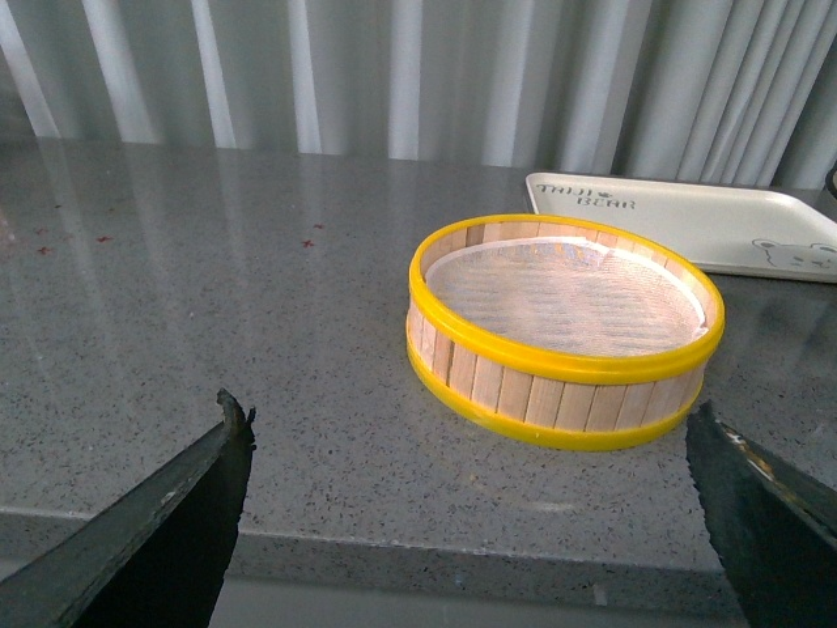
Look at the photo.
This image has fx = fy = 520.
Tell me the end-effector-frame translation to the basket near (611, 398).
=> right: 10.1 cm, down: 11.5 cm and forward: 15.6 cm
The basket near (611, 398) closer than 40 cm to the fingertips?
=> yes
